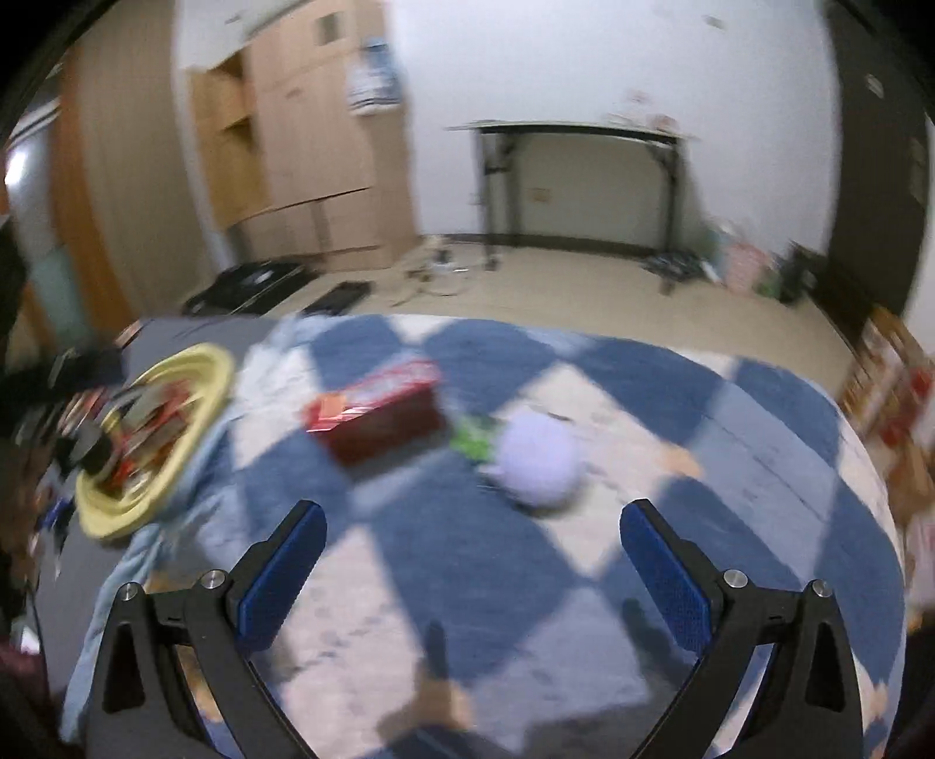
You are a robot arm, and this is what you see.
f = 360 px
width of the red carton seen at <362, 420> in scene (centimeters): 5.5
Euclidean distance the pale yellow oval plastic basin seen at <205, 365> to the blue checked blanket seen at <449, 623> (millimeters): 443
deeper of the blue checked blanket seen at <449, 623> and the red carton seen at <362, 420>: red carton
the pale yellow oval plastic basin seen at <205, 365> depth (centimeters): 38.8
